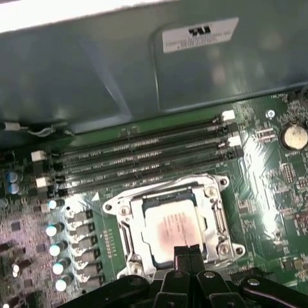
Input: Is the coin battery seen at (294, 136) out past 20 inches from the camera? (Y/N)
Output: N
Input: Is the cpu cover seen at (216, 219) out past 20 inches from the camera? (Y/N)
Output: N
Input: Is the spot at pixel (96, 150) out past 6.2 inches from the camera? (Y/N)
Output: Y
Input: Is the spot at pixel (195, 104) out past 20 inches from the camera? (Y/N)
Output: N
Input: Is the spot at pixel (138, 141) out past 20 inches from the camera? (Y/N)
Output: N
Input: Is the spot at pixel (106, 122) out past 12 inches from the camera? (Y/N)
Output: N
